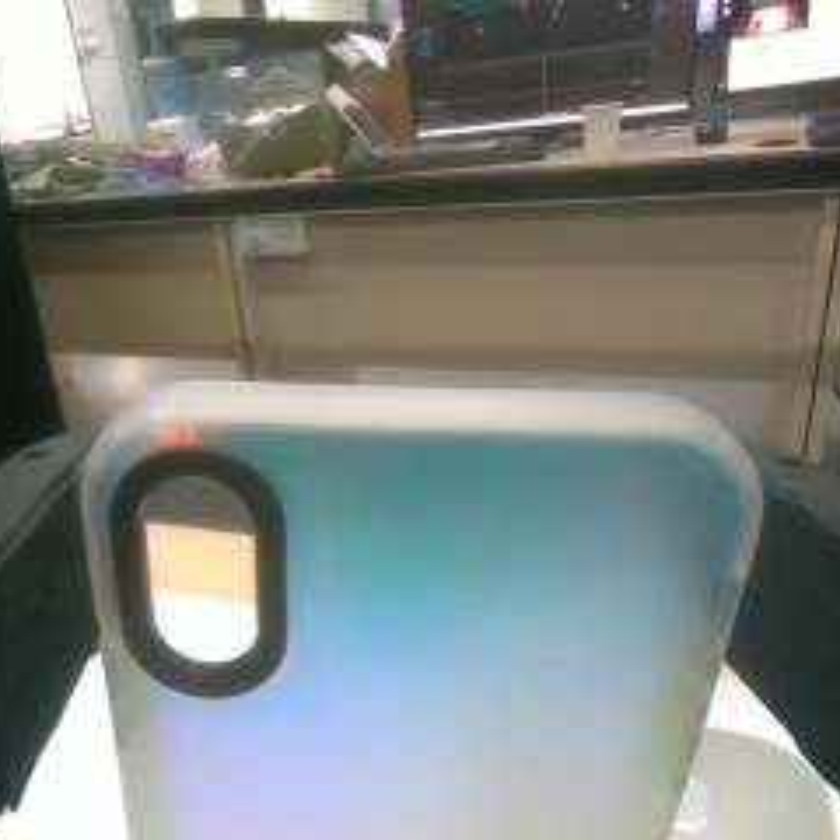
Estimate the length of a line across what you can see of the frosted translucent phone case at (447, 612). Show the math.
True size ≈ 6.2 cm
Edges: (99, 612), (733, 612)
Size in pixels = 733 - 99 = 634 px
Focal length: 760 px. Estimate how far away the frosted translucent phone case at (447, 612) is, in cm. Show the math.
Depth = focal length * true size / size in pixels = 760 * 6.2 / 634 = 7.4 cm
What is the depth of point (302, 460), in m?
0.069
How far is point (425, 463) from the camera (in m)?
0.069
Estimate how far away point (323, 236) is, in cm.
162.4
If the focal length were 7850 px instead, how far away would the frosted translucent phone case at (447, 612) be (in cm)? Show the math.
Depth = focal length * true size / size in pixels = 7850 * 6.2 / 634 = 76.8 cm
